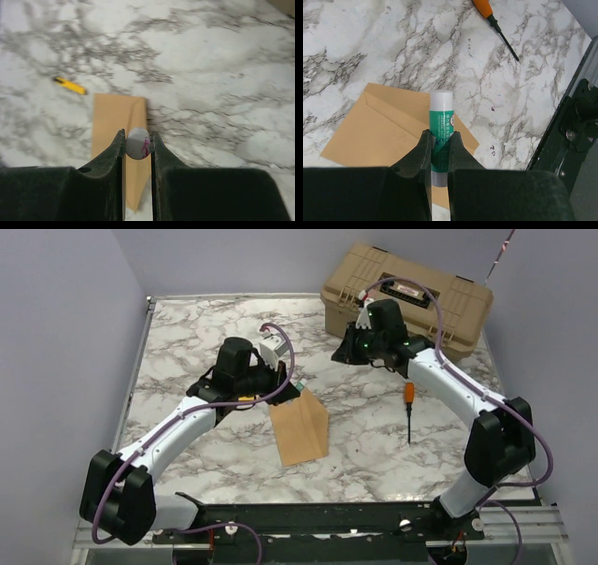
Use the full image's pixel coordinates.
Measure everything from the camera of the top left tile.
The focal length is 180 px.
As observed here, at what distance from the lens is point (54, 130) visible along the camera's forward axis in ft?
1.44

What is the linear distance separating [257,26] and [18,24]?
0.56m

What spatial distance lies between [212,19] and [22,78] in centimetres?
49.0

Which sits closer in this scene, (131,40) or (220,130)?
(220,130)

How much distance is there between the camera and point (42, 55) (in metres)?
0.45

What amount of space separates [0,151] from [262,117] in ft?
2.28

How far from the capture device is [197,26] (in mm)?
284

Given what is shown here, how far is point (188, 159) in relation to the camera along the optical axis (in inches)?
11.82

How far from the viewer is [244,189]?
0.101 feet

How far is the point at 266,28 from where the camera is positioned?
0.803ft

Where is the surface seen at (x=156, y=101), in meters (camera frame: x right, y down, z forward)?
(0.013, -0.017, 0.320)

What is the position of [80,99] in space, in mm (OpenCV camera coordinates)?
(-151, -27, 397)

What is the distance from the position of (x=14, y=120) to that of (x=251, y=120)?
0.59 metres

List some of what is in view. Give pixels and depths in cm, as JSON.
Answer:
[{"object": "small white round cap", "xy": [137, 143], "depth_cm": 13.6}]

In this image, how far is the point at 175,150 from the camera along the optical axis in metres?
0.31

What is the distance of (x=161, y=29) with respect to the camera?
31.0cm

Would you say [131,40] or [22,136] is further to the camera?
[22,136]

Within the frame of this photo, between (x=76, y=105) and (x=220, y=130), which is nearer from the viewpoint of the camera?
(x=220, y=130)
